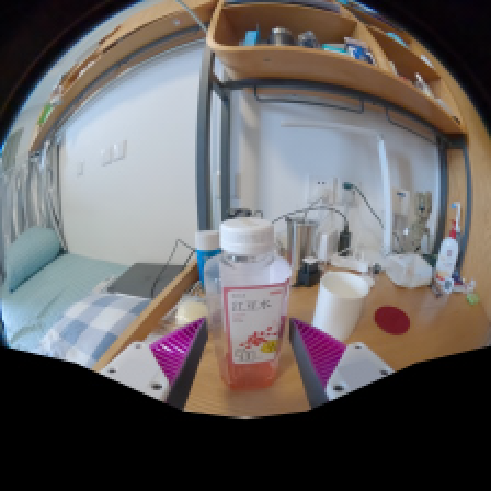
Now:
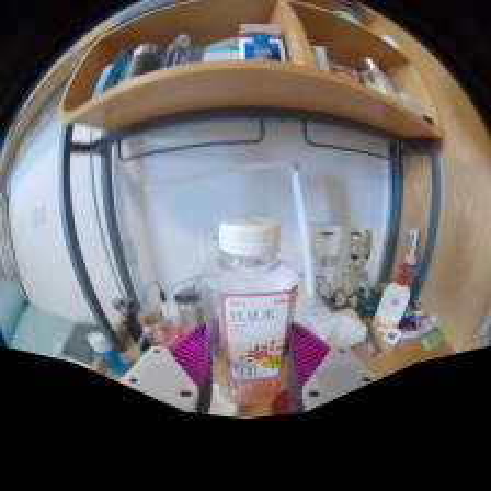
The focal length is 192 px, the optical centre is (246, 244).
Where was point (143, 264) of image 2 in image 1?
[245, 198]
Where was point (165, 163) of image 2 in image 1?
[280, 116]
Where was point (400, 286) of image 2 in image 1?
[452, 239]
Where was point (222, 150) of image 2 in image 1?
[327, 116]
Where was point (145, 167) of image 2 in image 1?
[263, 114]
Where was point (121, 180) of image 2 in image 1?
[236, 123]
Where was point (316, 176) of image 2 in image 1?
[391, 150]
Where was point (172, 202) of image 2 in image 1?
[284, 147]
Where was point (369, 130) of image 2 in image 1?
[423, 121]
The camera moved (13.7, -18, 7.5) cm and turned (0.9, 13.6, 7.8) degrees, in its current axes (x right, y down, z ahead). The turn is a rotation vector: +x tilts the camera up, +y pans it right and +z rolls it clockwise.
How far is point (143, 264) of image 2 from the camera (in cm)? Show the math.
Match in image 1: (245, 198)
Lens distortion: too large to triangulate
Depth ≈ 49.3 cm
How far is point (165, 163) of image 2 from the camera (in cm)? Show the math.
Match in image 1: (280, 116)
Lens distortion: too large to triangulate
Depth ≈ 41.6 cm
